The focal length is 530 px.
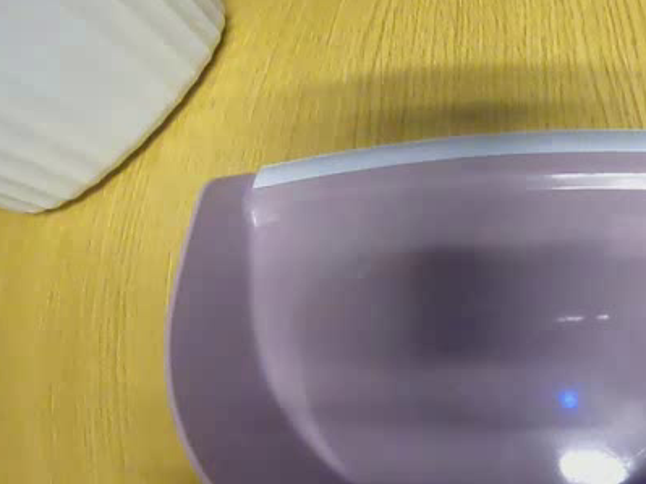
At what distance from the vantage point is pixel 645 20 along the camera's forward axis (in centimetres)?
18.5

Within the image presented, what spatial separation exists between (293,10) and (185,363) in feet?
0.712

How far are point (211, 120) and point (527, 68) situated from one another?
0.144 meters

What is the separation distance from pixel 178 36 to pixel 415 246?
17.8 cm

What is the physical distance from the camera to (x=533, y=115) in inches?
7.19

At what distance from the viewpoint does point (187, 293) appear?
16.0 cm

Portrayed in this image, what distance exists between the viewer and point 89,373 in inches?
8.78

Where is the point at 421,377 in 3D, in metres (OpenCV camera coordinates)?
(0.028, 0.045, 0.144)

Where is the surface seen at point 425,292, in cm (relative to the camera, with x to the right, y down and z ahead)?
(3.1, 1.7, 15.5)

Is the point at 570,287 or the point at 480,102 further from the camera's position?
the point at 480,102

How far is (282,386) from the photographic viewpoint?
0.157 m

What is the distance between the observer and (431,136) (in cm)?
19.5

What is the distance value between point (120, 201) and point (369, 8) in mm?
158

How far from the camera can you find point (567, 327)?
0.441 feet

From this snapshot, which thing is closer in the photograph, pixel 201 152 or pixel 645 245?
pixel 645 245

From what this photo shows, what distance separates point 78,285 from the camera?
24.7 centimetres

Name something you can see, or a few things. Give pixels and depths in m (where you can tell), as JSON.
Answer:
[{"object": "yellow wood desktop", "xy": [80, 467], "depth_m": 0.209}, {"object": "shiny purple dustpan", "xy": [507, 352], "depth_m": 0.138}, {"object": "white ribbed garbage bin", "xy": [8, 52]}]
